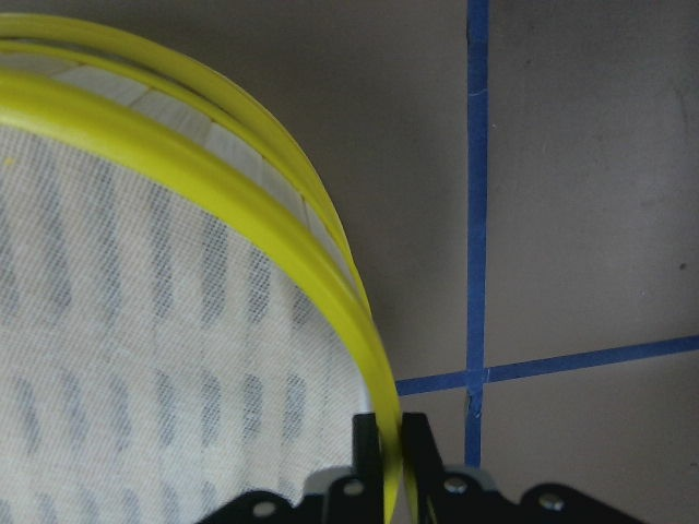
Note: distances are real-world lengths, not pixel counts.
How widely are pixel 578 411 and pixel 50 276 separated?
0.938 ft

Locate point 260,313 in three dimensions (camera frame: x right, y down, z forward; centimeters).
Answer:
(-3.2, 1.8, 17.7)

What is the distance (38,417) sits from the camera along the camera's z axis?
190mm

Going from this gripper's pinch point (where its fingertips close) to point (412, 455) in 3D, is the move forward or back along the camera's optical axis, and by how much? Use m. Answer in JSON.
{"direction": "back", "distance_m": 0.026}

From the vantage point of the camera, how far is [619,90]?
248mm

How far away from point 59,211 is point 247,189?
0.085 metres

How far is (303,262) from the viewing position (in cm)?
11.4

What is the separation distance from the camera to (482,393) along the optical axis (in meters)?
0.290

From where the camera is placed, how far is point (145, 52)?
16.2 cm

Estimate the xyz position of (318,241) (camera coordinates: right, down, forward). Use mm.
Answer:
(-8, -5, 121)

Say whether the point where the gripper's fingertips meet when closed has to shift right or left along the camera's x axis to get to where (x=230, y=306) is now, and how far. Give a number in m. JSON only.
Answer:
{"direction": "left", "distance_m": 0.054}

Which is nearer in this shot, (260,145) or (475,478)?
(475,478)

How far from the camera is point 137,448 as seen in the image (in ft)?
0.639

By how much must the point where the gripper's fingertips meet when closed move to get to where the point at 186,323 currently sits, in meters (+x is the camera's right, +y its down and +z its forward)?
(-0.070, -0.036, 0.018)

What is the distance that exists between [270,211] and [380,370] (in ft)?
0.168

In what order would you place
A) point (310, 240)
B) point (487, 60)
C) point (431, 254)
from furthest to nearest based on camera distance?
point (431, 254) → point (487, 60) → point (310, 240)

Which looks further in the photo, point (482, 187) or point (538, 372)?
point (538, 372)

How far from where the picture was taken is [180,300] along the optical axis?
0.175 meters

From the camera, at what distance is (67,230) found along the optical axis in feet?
0.533

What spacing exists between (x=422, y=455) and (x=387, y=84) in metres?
0.164

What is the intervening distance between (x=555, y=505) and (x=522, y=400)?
0.669ft

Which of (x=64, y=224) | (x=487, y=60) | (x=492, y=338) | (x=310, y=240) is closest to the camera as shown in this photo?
(x=310, y=240)

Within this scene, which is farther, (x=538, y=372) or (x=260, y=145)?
(x=538, y=372)

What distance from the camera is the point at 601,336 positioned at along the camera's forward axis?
0.955ft

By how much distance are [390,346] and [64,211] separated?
0.170 m

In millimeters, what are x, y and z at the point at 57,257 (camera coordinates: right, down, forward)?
(-97, -2, 166)

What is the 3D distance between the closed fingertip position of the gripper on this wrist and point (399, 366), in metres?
0.117
